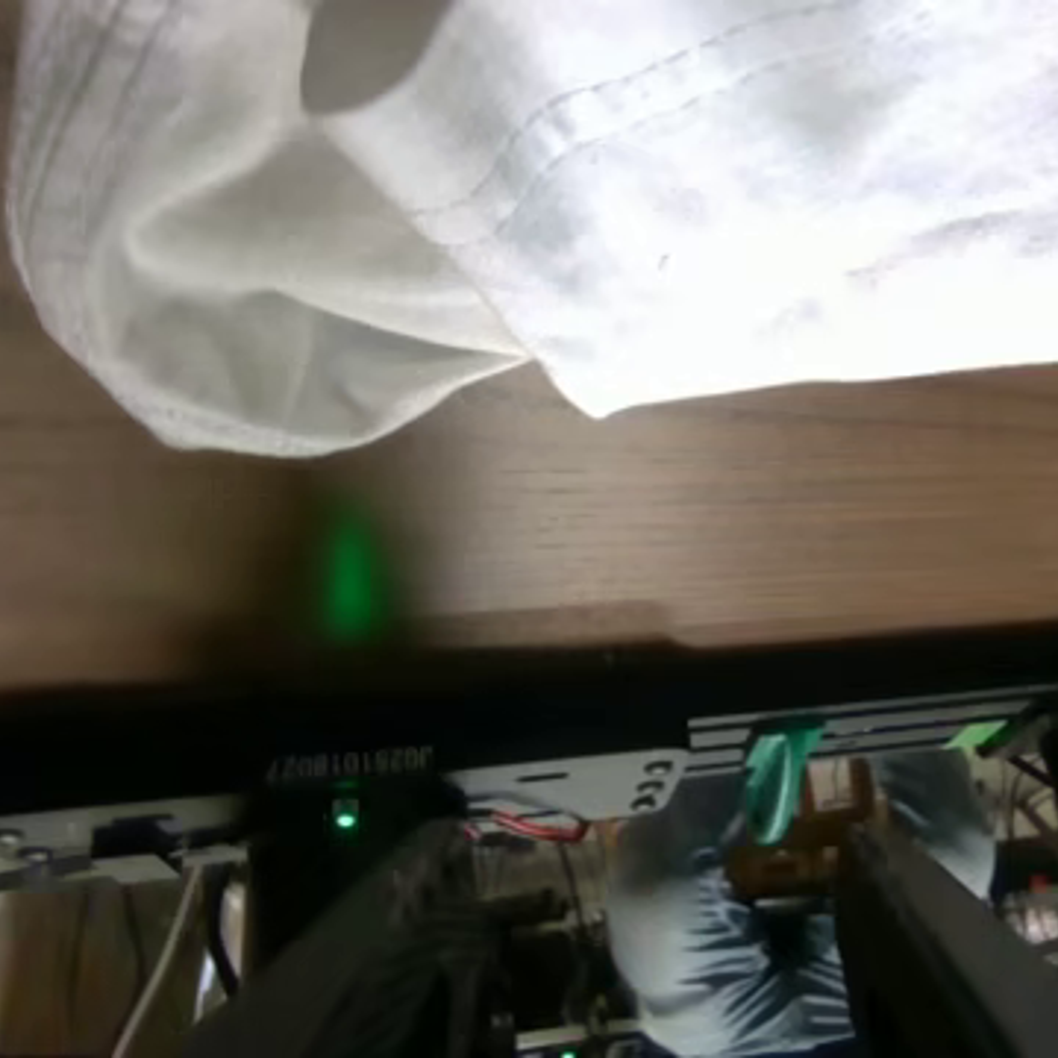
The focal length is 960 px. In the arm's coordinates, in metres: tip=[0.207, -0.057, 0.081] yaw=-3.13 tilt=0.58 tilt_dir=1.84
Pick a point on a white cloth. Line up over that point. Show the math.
White cloth: at (636, 263)
Going straight down, the gripper lands at: (579, 406)
Error right in the image ≈ 0.008 m
Error up in the image ≈ 0.025 m
Image right, in the arm's axes = (cos(yaw), sin(yaw)) = (cos(-3.13), sin(-3.13)) = (-1.000, -0.012)
Image up, in the arm's axes = (-sin(yaw), cos(yaw)) = (0.012, -1.000)
Move = error right × image right + error up × image up = 0.008 × (-1.000, -0.012) + 0.025 × (0.012, -1.000) = (-0.008, -0.025) m
New position = tip + move = (0.207, -0.057) + (-0.008, -0.025) = (0.199, -0.082) m
Distance to move = √((-0.008)² + (-0.025)²) = 0.026 m
Lined up before moving (within 0.02 m)? 0.026 ≥ 0.02, so no
